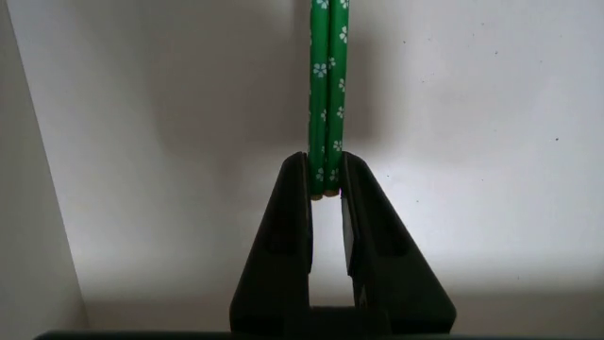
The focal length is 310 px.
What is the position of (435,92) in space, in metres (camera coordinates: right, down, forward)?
(0.069, -0.040, 0.159)

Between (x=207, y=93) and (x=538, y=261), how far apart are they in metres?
0.227

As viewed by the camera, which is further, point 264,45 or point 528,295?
point 528,295

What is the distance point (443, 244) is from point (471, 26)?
123mm

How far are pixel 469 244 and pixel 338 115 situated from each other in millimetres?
135

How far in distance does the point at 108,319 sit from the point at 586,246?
0.305 m

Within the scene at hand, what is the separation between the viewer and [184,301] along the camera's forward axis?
0.187 meters

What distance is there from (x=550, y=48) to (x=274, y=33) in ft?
0.463

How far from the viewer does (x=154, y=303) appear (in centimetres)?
18.5

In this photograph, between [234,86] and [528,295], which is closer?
[234,86]

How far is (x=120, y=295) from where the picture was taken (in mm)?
179

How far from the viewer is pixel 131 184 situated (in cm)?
15.5

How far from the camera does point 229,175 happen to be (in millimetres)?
161

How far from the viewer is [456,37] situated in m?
0.150

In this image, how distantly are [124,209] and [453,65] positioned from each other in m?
0.184

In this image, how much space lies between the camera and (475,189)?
7.15 inches

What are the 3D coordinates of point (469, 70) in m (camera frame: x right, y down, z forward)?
(0.085, -0.051, 0.157)

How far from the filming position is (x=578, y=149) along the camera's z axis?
180mm

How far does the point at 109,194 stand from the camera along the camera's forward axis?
6.11 inches

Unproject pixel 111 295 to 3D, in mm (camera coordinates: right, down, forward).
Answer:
(-111, 73, 178)
